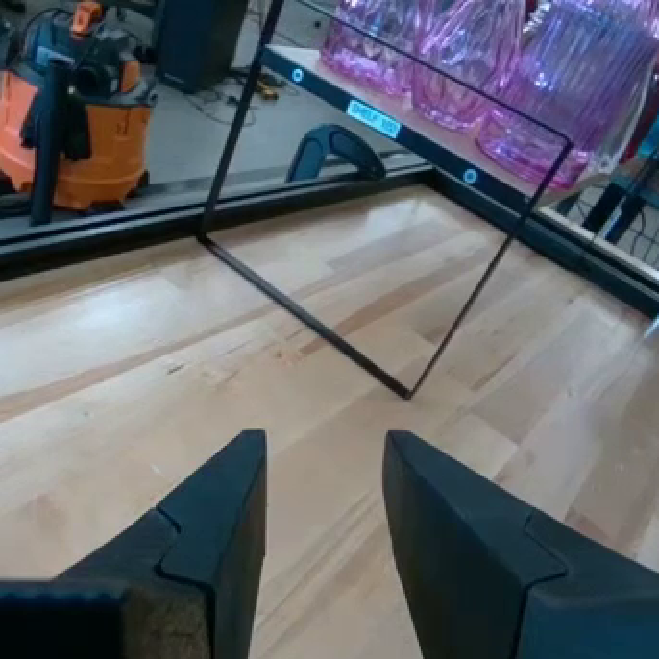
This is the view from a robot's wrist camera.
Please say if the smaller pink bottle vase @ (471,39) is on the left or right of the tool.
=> Right.
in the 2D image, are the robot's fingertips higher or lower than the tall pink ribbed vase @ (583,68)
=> The robot's fingertips are lower in the 2D image.
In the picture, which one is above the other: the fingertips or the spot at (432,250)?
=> The spot at (432,250) appears above the fingertips in the picture.
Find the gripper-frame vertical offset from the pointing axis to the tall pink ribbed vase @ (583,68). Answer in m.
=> The gripper should go 0.085 metres up.
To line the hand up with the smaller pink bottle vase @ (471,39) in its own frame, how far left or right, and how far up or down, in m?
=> Move 0.100 metres right and 0.103 metres up.
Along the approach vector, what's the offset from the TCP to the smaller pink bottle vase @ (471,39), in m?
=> 0.297 metres more.
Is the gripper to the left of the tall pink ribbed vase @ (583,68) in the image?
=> Yes
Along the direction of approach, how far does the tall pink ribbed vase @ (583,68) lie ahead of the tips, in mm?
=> 260 millimetres forward.
